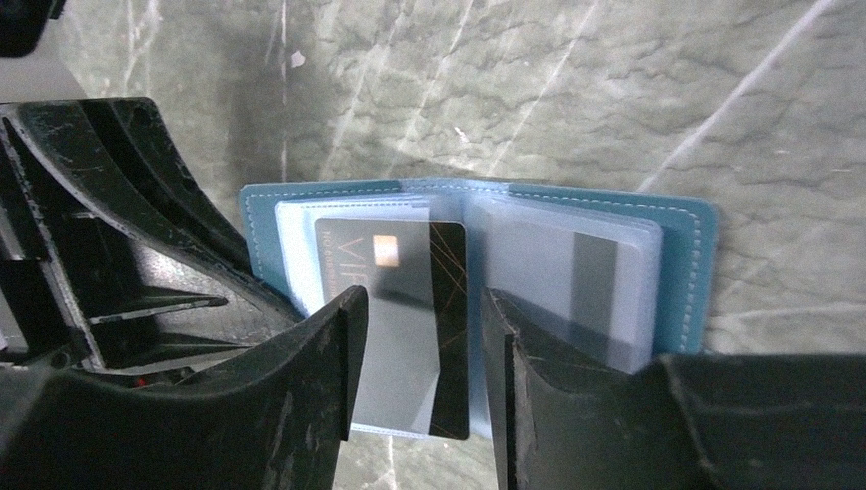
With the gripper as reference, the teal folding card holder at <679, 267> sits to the right.
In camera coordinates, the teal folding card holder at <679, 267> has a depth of 118 millimetres.
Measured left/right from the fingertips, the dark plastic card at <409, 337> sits 6 millimetres to the left.
